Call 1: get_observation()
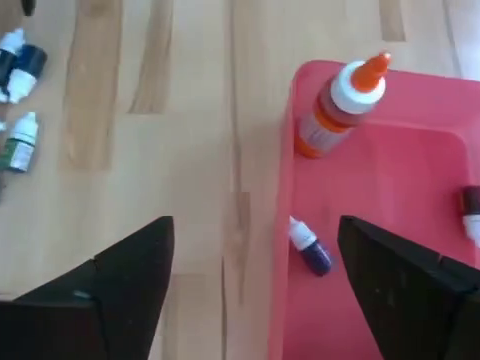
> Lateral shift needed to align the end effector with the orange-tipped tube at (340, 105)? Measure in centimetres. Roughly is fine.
right 5
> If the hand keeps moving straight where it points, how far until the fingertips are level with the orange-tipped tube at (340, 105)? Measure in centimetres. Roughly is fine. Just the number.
10
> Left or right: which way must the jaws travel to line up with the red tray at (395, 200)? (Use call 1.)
right
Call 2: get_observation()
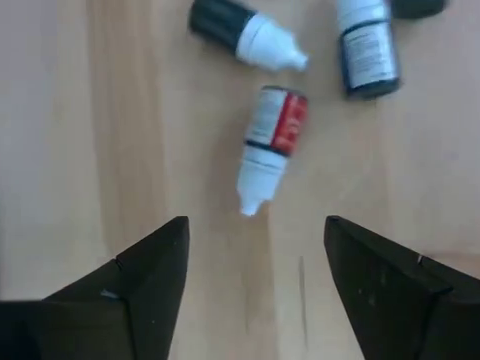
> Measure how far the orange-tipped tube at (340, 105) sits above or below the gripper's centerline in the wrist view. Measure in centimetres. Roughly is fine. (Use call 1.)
up 3
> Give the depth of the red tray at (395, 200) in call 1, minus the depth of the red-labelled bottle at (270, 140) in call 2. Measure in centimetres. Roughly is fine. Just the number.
16
